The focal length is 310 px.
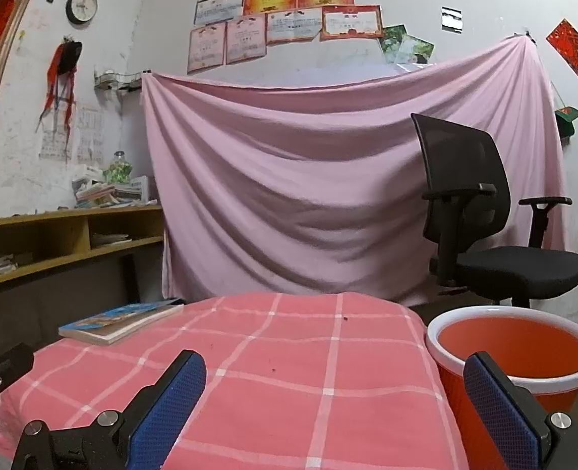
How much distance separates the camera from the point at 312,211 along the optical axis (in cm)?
119.4

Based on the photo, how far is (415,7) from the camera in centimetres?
110.9

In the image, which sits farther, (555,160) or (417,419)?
(555,160)

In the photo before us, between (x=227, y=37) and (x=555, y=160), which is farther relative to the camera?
(x=227, y=37)

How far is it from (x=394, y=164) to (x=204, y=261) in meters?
0.862

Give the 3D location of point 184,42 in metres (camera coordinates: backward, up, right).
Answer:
(-1.335, 1.012, -0.578)

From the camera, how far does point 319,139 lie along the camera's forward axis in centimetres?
120.1

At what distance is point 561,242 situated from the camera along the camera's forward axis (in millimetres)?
941

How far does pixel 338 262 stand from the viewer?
1.207 m

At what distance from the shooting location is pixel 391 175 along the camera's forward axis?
1156mm

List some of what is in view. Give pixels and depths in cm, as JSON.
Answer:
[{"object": "black office chair", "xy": [480, 229], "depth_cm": 102.7}]

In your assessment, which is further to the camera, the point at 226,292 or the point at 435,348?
the point at 226,292

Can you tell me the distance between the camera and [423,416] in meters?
0.198

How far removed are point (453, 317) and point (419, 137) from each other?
2.185 feet

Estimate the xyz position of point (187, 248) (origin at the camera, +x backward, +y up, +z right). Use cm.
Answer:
(-125.0, -5.1, -42.5)

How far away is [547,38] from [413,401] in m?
1.895

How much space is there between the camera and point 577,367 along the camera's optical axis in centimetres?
26.9

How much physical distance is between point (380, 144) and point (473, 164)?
381 mm
